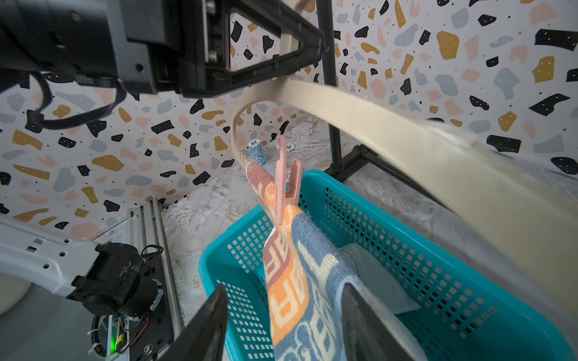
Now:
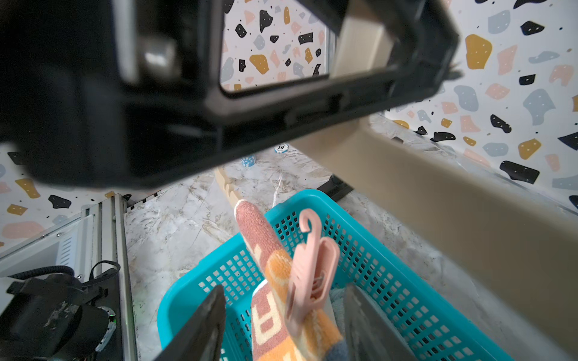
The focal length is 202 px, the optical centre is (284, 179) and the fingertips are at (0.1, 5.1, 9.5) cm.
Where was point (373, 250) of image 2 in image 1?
[368, 211]
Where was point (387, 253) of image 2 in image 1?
[381, 213]
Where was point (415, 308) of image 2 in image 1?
[414, 258]
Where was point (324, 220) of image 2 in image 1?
[326, 194]
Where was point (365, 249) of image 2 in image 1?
[362, 213]
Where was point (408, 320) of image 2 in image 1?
[410, 272]
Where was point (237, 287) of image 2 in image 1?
[257, 253]
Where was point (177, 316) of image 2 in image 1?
[213, 269]
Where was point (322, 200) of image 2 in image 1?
[322, 176]
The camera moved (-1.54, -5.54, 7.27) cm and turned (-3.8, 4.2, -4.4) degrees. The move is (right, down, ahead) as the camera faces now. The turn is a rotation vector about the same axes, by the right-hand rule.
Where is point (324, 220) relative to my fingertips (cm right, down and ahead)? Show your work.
In image 1: (326, 194)
Lens distortion: small
With the camera's turn undone = (326, 194) rotated by (3.8, -4.2, 4.4) degrees = (310, 183)
Shift in y = 183 - 220 = -37 px
Pixels from centre = 183 - 179 = 4 px
Depth = (focal length * move down - pixels from centre * move ahead) / shift = (202 * (-5.54) - 4 * 7.27) / (-37) = (-1119.08 - 29.08) / (-37) = -1148.16 / (-37) = 31.0 cm
Right of the camera: about 6.1 cm
Down from the camera: about 5.8 cm
From the fingertips = (right, down, depth) - fingertips = (6.1, 5.8, 31.0) - (0.1, 5.1, 9.5) = (6.0, 0.7, 21.5) cm
Would the fingertips close on that exact spot? no
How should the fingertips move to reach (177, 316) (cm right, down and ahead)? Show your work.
In image 1: (213, 269)
Lens distortion: small
With the camera's turn undone = (213, 269) rotated by (3.8, -4.2, 4.4) degrees = (192, 250)
Shift in y = 250 - 316 = -66 px
Pixels from centre = 250 - 179 = 71 px
Depth = (focal length * move down - pixels from centre * move ahead) / shift = (202 * (-5.54) - 71 * 7.27) / (-66) = (-1119.08 - 516.17) / (-66) = -1635.25 / (-66) = 24.8 cm
Right of the camera: about -13.2 cm
Down from the camera: about 15.7 cm
From the fingertips = (right, down, depth) - fingertips = (-13.2, 15.7, 24.8) - (0.1, 5.1, 9.5) = (-13.3, 10.6, 15.3) cm
Would the fingertips close on that exact spot? no
